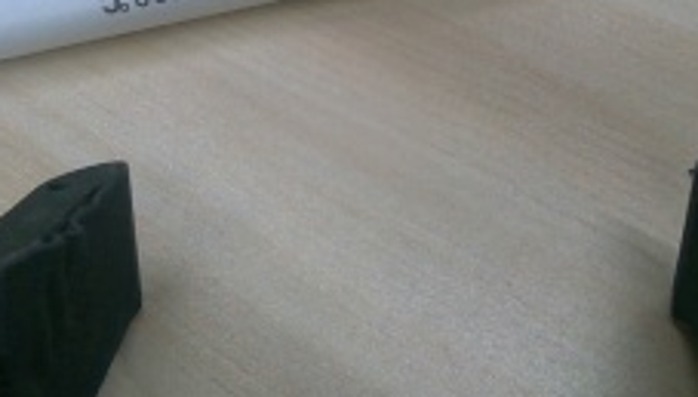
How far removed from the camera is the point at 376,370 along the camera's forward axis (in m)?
0.10

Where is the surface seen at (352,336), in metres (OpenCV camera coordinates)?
(0.000, 0.021, 0.104)

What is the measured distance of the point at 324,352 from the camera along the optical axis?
103mm

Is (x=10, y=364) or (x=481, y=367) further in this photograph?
(x=481, y=367)

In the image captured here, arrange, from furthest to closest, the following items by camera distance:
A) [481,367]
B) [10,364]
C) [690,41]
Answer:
[690,41] > [481,367] > [10,364]

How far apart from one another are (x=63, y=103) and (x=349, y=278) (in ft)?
0.20

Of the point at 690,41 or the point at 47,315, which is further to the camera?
the point at 690,41

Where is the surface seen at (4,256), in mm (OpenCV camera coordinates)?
(-33, 5, 63)

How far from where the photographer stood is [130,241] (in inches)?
3.38

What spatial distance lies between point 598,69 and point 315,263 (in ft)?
0.21

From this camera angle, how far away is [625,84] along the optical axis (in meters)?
0.12

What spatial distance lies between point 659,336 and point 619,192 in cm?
2.4

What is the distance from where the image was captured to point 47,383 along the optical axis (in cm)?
6.9

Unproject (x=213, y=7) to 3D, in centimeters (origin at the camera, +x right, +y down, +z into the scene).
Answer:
(-2.5, -3.6, 12.2)

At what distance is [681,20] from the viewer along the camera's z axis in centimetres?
12.7

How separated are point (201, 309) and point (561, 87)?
0.242 feet

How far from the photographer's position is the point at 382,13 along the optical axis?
128 millimetres

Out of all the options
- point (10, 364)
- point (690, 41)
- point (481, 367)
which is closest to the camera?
point (10, 364)

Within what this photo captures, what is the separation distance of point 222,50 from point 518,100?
0.06 meters

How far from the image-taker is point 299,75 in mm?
122

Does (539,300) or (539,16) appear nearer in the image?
(539,300)

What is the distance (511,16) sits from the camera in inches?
5.01

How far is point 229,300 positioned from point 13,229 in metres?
0.04
